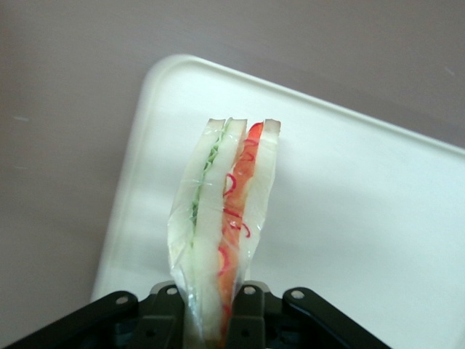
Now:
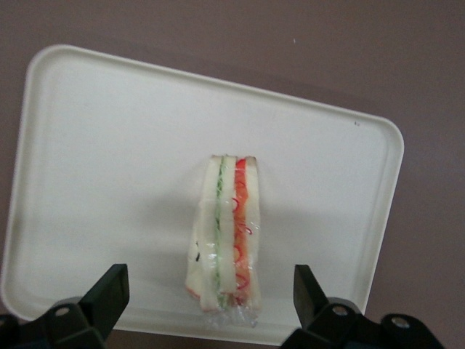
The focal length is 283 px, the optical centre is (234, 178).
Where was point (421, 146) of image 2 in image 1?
out of view
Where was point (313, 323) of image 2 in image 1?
on the gripper
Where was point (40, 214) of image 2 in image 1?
[144, 233]
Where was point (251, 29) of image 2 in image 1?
[403, 57]
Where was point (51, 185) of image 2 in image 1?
[158, 205]
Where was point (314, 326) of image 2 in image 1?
on the gripper
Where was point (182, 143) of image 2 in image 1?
[301, 178]
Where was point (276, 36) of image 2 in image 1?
[430, 68]
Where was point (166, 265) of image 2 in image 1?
hidden
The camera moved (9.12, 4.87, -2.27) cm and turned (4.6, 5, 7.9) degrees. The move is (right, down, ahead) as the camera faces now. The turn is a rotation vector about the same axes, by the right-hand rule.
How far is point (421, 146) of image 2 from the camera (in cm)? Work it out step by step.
Match in image 1: out of view, so can't triangulate
Depth ~ 31.7 cm
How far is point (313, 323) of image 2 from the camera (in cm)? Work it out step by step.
Match in image 1: it moves with the camera, so can't triangulate
Depth ~ 9.7 cm
